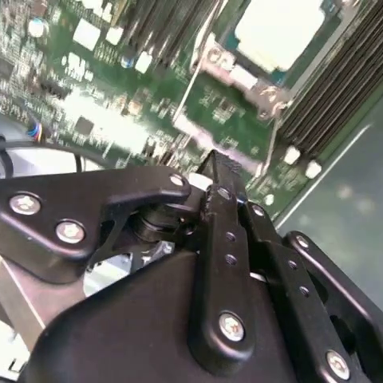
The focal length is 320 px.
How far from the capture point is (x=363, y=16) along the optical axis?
0.194 m

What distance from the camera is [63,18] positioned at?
7.50 inches

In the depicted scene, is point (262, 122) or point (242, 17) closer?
point (242, 17)

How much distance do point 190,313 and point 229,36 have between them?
17.5 centimetres

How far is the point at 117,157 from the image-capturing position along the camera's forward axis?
233 mm

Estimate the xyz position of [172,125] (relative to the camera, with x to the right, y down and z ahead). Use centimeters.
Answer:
(-1.3, -4.6, 22.3)

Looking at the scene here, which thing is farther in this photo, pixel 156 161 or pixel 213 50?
pixel 156 161

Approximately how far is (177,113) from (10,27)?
0.114m

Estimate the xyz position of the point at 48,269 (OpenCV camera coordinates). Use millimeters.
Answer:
(-30, 17, 67)

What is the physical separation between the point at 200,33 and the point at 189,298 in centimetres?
17.2

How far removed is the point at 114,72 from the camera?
20.6 cm

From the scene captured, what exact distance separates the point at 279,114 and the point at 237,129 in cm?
3.1

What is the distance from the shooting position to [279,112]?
22.1 cm

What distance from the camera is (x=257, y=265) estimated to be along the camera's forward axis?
10.5 cm

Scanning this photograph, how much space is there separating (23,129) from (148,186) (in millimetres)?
165

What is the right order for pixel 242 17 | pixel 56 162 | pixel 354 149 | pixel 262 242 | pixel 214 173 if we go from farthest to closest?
1. pixel 56 162
2. pixel 354 149
3. pixel 242 17
4. pixel 214 173
5. pixel 262 242

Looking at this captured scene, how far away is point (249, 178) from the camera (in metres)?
0.245

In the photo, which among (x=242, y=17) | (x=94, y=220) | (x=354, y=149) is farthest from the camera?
(x=354, y=149)

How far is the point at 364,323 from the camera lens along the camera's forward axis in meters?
0.096

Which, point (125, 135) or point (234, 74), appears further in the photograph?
point (125, 135)

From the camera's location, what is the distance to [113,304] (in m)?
0.065

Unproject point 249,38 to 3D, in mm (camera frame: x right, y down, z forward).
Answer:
(36, -94, 192)

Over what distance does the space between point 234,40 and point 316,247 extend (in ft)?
0.452
